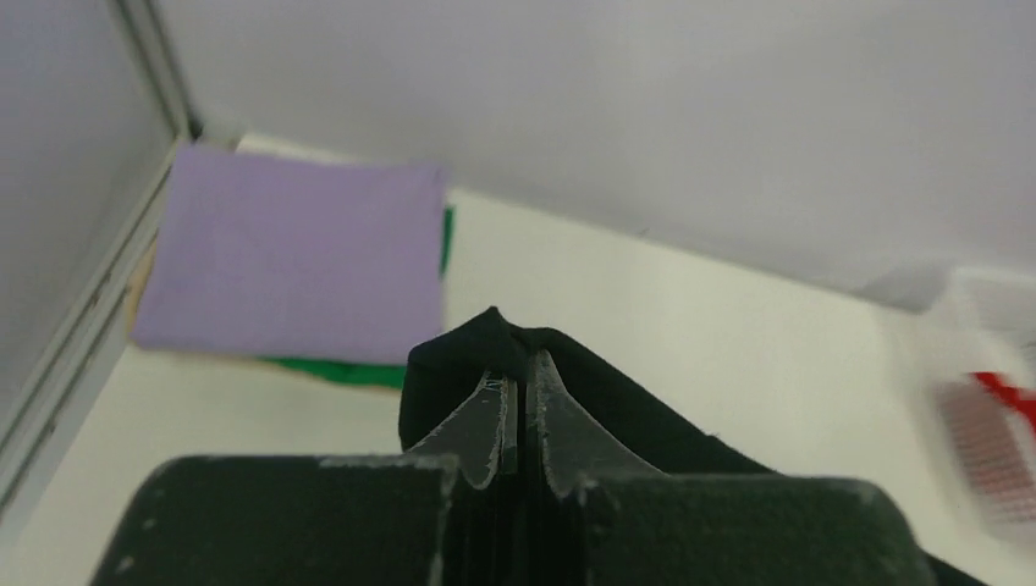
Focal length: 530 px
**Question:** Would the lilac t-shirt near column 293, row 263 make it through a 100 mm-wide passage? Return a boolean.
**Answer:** False

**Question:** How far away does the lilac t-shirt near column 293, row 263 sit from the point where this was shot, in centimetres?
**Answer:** Maybe 46.2 cm.

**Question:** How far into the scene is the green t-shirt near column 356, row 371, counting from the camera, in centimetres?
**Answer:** 46.4 cm or so.

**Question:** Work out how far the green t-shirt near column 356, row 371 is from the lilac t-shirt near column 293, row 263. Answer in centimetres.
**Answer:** Approximately 11.0 cm.

